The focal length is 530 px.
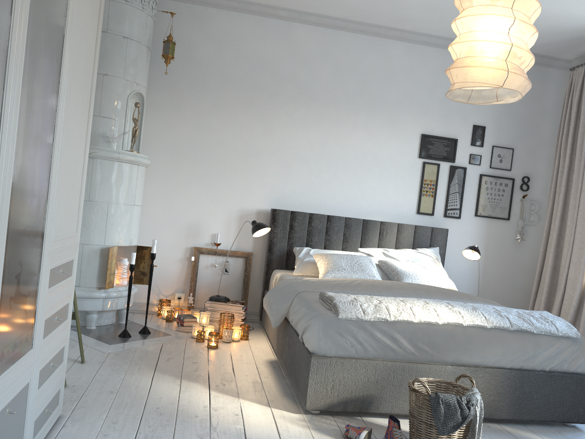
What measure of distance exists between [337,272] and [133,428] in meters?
2.07

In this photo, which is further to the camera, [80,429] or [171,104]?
[171,104]

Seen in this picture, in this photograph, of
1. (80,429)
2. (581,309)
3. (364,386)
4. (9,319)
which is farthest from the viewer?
(581,309)

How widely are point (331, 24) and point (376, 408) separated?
3.45 m

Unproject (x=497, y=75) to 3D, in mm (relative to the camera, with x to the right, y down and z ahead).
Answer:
(772, -543, 1991)

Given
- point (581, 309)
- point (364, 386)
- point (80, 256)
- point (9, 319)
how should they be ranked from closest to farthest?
point (9, 319)
point (364, 386)
point (80, 256)
point (581, 309)

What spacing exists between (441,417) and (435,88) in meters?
3.55

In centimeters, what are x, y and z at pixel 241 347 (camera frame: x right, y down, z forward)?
(-38, 94, 388)

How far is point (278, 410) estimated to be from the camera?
2709 mm

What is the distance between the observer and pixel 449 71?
2129 millimetres

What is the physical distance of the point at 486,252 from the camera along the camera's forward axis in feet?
17.0

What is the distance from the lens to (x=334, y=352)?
2688 mm

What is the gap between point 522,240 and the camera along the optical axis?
17.2 ft

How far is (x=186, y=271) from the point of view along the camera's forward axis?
4.71 m

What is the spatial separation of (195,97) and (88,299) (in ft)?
6.46

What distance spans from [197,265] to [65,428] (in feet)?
8.20

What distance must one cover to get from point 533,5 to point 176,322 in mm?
3366

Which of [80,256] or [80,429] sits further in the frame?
[80,256]

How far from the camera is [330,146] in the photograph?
4894 millimetres

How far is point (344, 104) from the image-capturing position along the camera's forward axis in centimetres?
490

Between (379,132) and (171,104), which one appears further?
(379,132)

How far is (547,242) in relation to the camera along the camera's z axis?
4.94 m

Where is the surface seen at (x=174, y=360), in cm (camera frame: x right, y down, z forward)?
(-76, 91, 338)
